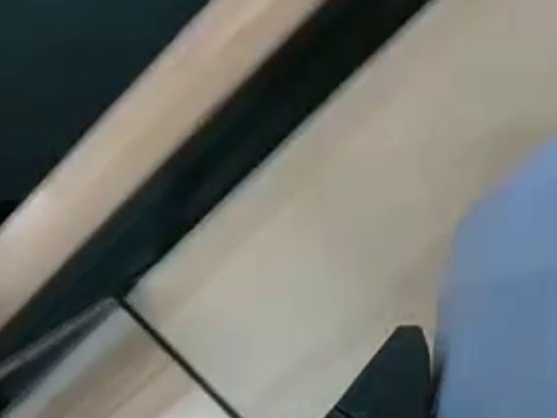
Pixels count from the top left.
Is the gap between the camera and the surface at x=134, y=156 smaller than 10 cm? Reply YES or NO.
NO
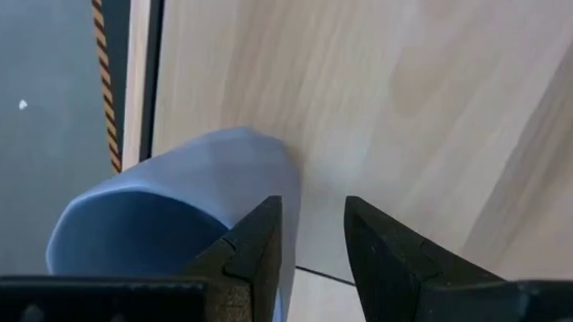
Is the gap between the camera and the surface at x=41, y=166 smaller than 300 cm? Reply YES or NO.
YES
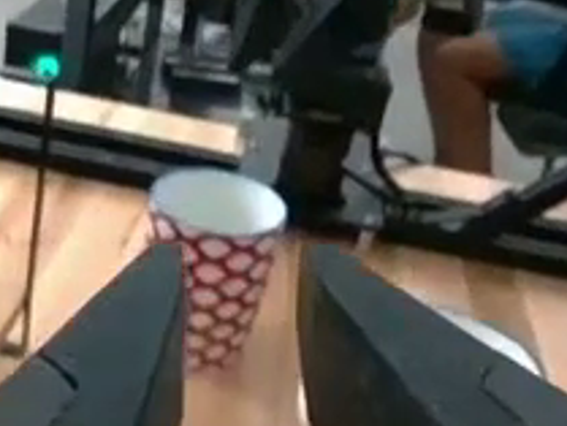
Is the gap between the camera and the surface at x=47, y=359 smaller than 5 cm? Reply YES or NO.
NO
